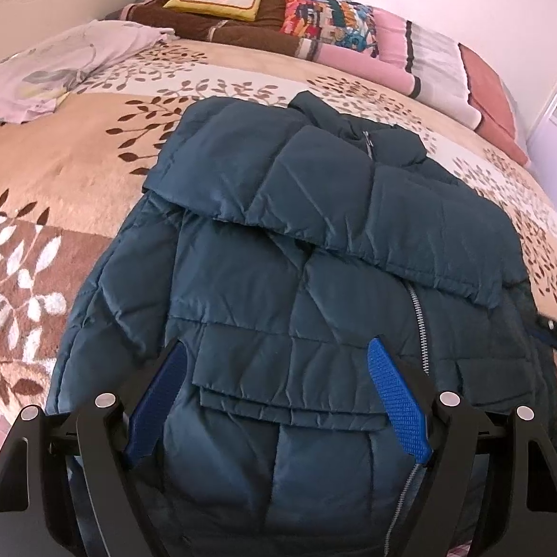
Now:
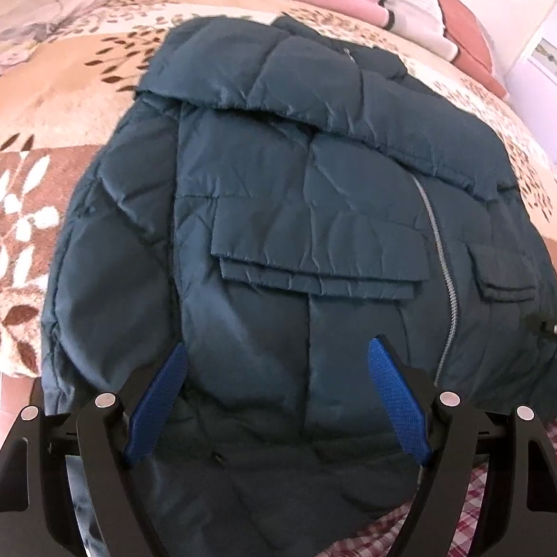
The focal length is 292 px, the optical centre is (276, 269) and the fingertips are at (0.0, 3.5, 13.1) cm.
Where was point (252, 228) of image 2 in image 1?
[230, 366]
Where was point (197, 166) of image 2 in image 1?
[189, 288]
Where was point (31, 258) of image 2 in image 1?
[39, 339]
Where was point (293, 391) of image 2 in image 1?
[255, 498]
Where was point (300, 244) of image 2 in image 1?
[275, 380]
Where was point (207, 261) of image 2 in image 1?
[189, 388]
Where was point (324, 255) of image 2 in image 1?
[298, 390]
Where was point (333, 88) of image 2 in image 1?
[338, 196]
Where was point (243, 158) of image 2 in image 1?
[234, 283]
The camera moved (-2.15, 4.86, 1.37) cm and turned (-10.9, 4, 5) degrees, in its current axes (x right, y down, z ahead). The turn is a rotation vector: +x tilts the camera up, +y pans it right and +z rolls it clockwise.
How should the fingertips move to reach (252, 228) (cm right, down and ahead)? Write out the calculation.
Match in image 1: (230, 366)
Lens distortion: small
Without the rotation = (230, 366) rotated by (10.9, -4, -5) degrees = (217, 312)
Shift in y = 312 - 228 = 84 px
Pixels from centre = 312 - 269 = 43 px
Depth = (focal length × move down - pixels from centre × move ahead) / shift = (292 × 4.86 - 43 × 1.37) / 84 = (1419.12 - 58.91) / 84 = 1360.21 / 84 = 16.2 cm
Right of the camera = (x - centre x) × depth / focal length = (252 - 276) × 16.2 / 292 = -1.3 cm
Down from the camera = (y - centre y) × depth / focal length = (228 - 269) × 16.2 / 292 = -2.3 cm
From the fingertips = (right, down, depth) - fingertips = (-1.3, -2.3, 16.2) - (0.0, 3.5, 13.1) = (-1.3, -5.8, 3.1) cm
Between the fingers? no
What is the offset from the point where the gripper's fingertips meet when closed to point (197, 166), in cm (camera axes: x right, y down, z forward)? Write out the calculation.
Match in image 1: (189, 288)
Lens distortion: too large to triangulate
Estimated depth ≈ 17.4 cm
Right of the camera ≈ -5.1 cm
Down from the camera ≈ -6.6 cm
From the fingertips = (right, down, depth) - fingertips = (-5.1, -6.6, 17.4) - (0.0, 3.5, 13.1) = (-5.1, -10.1, 4.3) cm
Between the fingers? no
